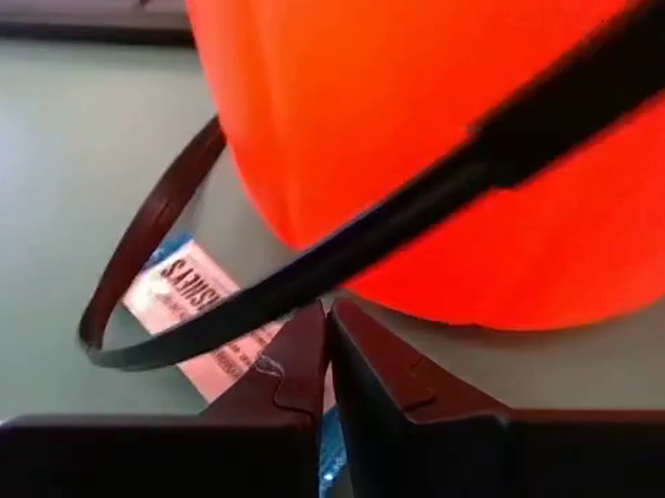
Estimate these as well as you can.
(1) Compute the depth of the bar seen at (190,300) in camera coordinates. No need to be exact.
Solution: 6 inches
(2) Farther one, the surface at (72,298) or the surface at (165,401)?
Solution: the surface at (72,298)
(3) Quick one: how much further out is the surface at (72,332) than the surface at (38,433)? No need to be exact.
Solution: 4 inches
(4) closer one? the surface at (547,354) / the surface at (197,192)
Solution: the surface at (547,354)
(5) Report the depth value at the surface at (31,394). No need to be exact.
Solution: 5 inches
